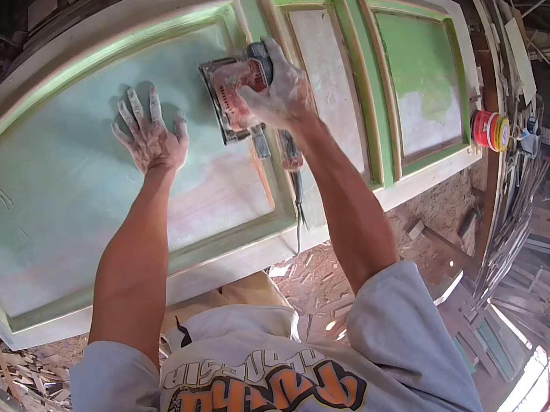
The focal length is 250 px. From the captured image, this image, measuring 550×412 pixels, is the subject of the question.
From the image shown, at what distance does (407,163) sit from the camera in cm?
70.3

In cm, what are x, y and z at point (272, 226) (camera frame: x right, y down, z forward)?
(-0.6, 5.2, 61.3)

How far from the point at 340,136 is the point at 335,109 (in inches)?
2.80

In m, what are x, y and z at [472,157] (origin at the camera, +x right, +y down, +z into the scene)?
(0.877, -0.230, 0.814)

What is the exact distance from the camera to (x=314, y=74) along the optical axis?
1.703 feet

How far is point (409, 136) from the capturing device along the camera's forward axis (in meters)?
0.68

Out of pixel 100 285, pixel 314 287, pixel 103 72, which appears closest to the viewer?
pixel 100 285

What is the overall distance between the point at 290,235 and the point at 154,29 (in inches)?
23.31

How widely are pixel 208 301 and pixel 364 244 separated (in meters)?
0.51

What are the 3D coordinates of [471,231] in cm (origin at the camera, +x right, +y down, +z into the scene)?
(260.9, 30.2, 246.6)

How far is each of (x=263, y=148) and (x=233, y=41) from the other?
252mm

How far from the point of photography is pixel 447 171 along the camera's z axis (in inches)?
30.31

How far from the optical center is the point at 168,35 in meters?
0.39

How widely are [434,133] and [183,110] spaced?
79.7 cm

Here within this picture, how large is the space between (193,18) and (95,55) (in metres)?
0.23

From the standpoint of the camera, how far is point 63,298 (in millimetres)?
471

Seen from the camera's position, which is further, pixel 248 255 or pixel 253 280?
pixel 253 280

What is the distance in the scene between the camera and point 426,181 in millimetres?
754

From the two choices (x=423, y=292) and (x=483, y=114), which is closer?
(x=423, y=292)

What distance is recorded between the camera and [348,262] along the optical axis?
349 millimetres

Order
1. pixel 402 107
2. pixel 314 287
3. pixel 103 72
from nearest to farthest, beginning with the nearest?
1. pixel 103 72
2. pixel 402 107
3. pixel 314 287

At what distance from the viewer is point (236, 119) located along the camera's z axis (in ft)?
1.43
